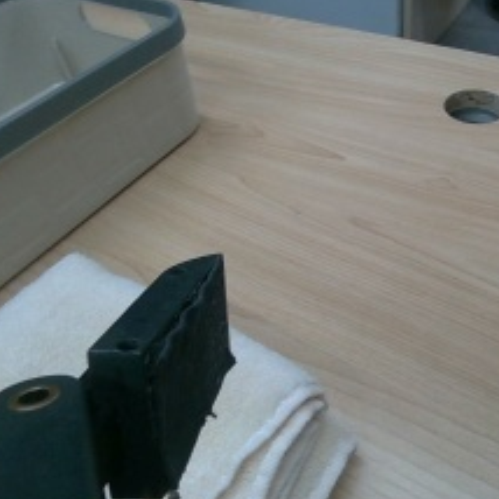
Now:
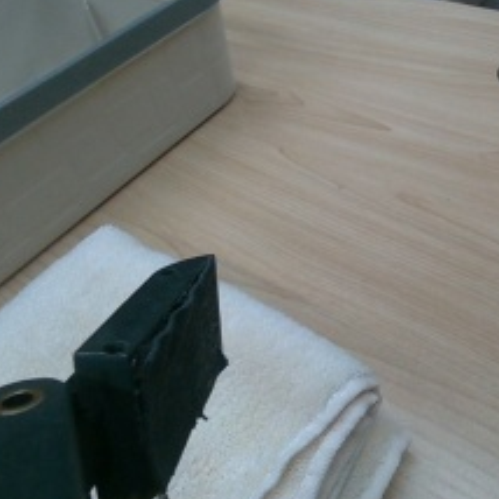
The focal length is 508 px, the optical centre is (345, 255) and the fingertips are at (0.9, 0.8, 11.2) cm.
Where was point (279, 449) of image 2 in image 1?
[233, 453]
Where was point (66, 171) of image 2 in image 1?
[35, 203]
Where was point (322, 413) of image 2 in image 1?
[272, 419]
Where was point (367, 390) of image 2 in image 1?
[312, 397]
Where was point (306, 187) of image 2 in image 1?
[265, 214]
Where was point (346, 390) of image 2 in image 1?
[293, 398]
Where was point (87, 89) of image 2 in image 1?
[56, 126]
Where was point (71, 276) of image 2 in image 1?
[39, 301]
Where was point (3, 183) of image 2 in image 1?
out of view
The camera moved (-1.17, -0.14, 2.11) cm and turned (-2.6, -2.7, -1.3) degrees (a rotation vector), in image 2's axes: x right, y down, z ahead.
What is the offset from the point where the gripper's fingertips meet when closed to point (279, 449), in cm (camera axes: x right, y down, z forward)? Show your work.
Match in image 1: (233, 453)
Lens distortion: small
With the camera's turn undone = (233, 453) rotated by (2.6, 2.7, 1.3) degrees = (255, 423)
Disparity in y = 423 − 449 = -26 px
Pixels from centre = 423 − 255 = 168 px
Depth = (focal length × move down − pixels from centre × move ahead) ÷ disparity = (508 × (-0.14) − 168 × 2.11) ÷ (-26) = (-71.12 − 354.48) ÷ (-26) = -425.6 ÷ (-26) = 16.4 cm
Right of the camera = (x − centre x) × depth ÷ focal length = (279 − 345) × 16.4 ÷ 508 = -2.1 cm
Down from the camera = (y − centre y) × depth ÷ focal length = (449 − 255) × 16.4 ÷ 508 = 6.3 cm
From the fingertips = (right, down, depth) − fingertips = (-2.1, 6.3, 16.4) − (0.9, 0.8, 11.2) = (-3.0, 5.5, 5.2) cm
Between the fingers? no
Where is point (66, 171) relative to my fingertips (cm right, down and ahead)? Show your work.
Match in image 1: (35, 203)
Lens distortion: small
With the camera's turn undone = (35, 203) rotated by (2.6, 2.7, 1.3) degrees = (67, 175)
Disparity in y = 175 − 171 = 4 px, too small to triangulate
Depth by eye ≈ 27.9 cm
Right of the camera ≈ -15.5 cm
Down from the camera ≈ -4.7 cm
From the fingertips = (right, down, depth) − fingertips = (-15.5, -4.7, 27.9) − (0.9, 0.8, 11.2) = (-16.4, -5.5, 16.7) cm
Between the fingers? no
